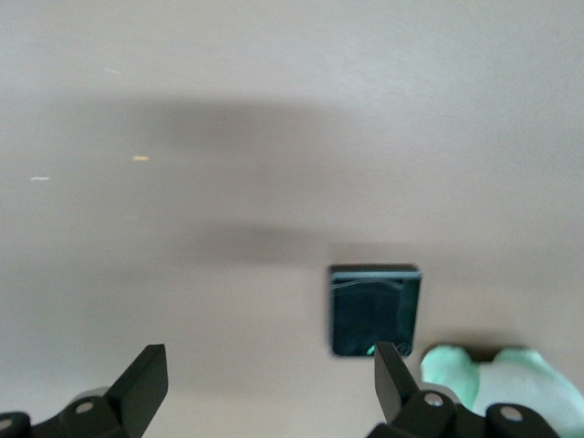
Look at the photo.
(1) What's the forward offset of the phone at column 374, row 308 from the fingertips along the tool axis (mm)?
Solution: 117 mm
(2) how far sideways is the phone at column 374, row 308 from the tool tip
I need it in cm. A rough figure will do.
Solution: right 8 cm
